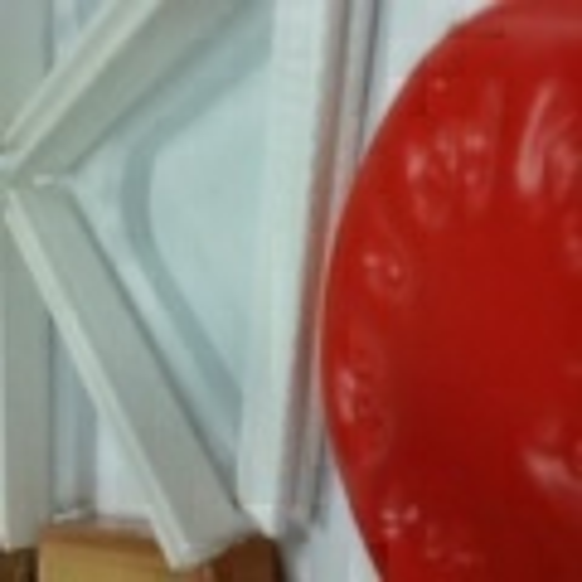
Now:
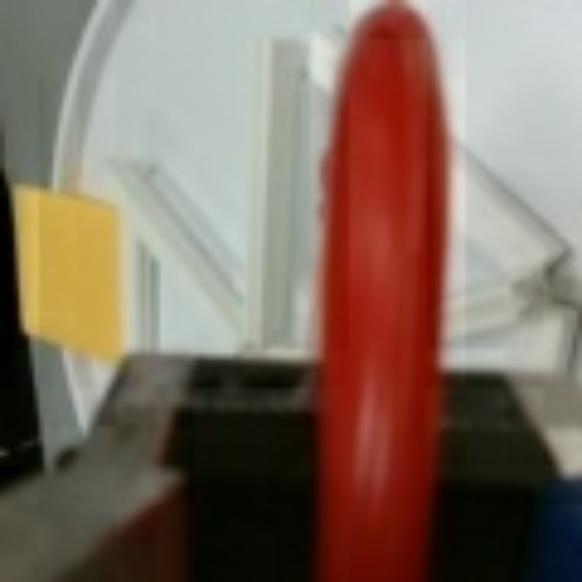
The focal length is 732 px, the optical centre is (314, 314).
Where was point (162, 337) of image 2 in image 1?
out of view
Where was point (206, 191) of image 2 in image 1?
out of view
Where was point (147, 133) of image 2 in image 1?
out of view
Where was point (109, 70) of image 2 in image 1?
out of view
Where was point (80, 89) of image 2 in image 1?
out of view
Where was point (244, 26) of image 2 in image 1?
out of view
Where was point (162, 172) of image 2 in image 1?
out of view
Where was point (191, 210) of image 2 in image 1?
out of view
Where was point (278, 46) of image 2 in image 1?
out of view
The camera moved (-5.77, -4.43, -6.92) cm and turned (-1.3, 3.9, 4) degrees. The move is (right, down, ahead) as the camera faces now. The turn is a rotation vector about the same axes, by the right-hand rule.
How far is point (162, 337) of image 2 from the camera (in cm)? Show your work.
In image 1: out of view, so can't triangulate
Estimated depth ≈ 26.7 cm
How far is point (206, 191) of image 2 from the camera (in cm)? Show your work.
In image 1: out of view, so can't triangulate
Estimated depth ≈ 23.0 cm
